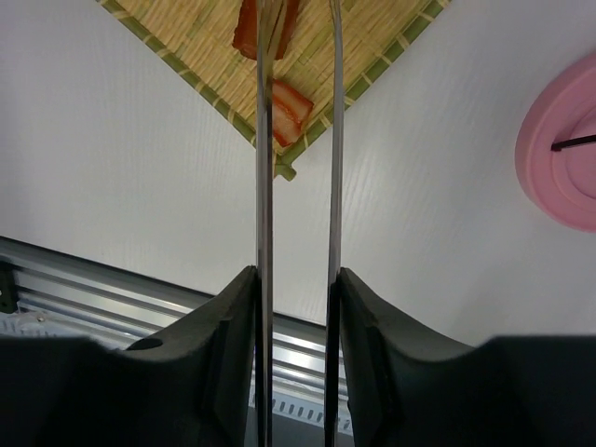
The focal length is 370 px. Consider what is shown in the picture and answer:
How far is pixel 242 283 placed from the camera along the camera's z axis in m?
0.12

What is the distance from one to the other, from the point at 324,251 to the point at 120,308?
24.1cm

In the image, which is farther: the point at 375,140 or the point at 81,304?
the point at 81,304

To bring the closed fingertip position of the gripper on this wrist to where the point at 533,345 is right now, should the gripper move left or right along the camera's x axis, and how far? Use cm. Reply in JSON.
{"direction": "right", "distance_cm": 2.4}

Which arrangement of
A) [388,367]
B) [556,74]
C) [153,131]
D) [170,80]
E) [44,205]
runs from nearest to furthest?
[388,367]
[556,74]
[170,80]
[153,131]
[44,205]

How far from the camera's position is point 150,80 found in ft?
0.90

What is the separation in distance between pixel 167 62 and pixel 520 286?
0.33 meters

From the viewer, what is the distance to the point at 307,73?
24.9cm

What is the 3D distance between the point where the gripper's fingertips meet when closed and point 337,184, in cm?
14.9

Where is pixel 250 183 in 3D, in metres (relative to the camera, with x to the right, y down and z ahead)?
(-0.042, -0.036, 0.302)

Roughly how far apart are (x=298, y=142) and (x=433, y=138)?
9.8cm

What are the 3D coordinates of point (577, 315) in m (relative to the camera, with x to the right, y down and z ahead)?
(0.239, 0.076, 0.312)

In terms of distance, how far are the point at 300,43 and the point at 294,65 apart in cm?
1.4

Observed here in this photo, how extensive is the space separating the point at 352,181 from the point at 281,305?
147 mm

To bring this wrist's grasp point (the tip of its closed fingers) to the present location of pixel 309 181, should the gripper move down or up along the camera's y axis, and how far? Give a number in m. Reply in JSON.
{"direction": "up", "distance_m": 0.057}

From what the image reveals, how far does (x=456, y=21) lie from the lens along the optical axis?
0.744ft

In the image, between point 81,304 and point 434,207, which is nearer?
point 434,207

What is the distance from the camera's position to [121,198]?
1.083 feet

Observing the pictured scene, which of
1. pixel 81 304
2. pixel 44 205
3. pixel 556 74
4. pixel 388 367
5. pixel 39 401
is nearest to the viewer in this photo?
pixel 39 401

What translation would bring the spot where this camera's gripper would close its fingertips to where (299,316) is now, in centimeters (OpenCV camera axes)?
(-0.1, 6.8, 21.3)

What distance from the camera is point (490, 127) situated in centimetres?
25.3

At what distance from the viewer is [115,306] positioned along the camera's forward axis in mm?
398

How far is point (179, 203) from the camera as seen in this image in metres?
0.32

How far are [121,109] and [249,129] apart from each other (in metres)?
0.11

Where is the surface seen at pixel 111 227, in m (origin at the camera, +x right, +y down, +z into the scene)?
(-0.183, 0.000, 0.348)

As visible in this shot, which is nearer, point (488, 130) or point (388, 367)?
point (388, 367)

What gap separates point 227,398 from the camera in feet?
0.28
